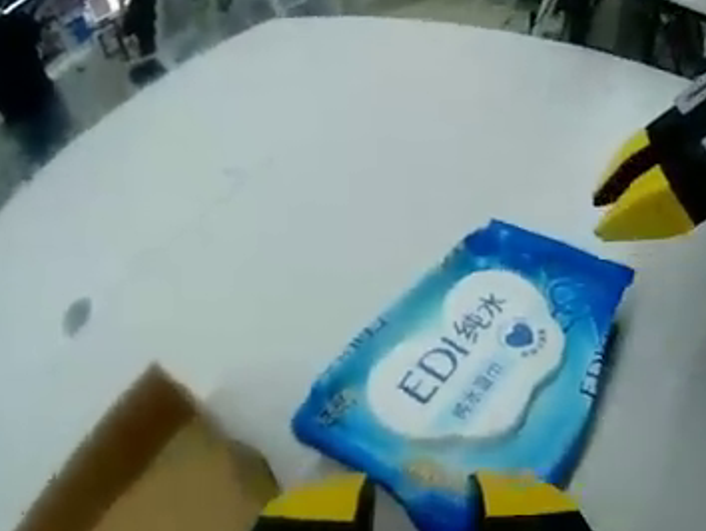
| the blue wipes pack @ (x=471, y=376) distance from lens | 18.6 cm |
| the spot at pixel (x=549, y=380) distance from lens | 17.6 cm |
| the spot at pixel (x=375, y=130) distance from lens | 41.9 cm |
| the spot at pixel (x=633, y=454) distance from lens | 16.6 cm |
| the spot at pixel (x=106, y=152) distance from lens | 60.0 cm |
